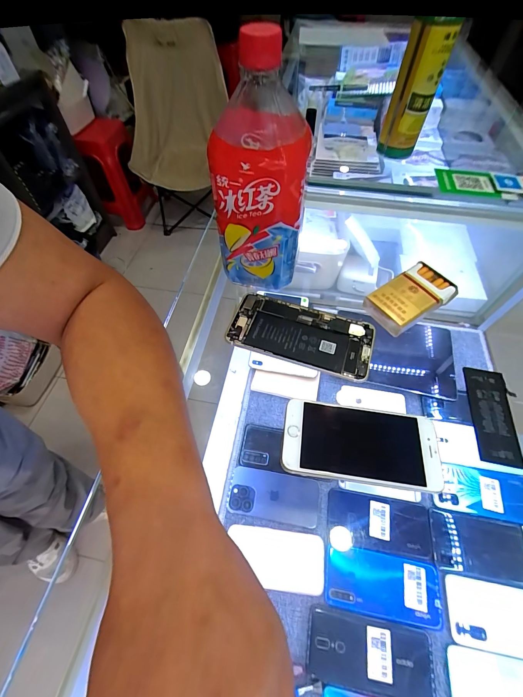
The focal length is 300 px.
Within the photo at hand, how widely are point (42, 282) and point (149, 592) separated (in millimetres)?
230

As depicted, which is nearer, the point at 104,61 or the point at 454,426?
the point at 454,426

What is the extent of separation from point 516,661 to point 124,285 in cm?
66.5

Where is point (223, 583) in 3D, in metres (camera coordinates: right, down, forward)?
(-0.020, 0.127, 0.160)

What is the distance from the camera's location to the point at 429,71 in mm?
463

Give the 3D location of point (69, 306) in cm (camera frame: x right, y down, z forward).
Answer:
(-16.9, -3.7, 26.1)

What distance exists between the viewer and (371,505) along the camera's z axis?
0.478 meters

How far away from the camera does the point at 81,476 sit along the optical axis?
0.954 meters

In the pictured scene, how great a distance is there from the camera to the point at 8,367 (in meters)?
1.157

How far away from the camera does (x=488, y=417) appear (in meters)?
0.279

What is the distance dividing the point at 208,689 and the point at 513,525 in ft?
1.805

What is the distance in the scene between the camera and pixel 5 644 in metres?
0.896

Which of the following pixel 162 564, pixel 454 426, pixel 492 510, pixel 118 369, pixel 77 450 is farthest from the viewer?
pixel 77 450

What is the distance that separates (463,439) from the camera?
1.755 feet

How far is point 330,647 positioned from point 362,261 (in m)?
0.669

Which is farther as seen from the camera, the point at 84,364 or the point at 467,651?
the point at 467,651

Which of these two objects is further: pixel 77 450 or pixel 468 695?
pixel 77 450

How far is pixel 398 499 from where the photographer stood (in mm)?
487

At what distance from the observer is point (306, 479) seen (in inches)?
19.67

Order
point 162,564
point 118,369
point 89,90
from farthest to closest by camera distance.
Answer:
1. point 89,90
2. point 118,369
3. point 162,564

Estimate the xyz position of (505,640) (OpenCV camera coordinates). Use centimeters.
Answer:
(32.4, 38.7, 39.3)

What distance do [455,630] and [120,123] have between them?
230.6 centimetres

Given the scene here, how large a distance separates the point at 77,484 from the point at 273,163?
1.085 meters
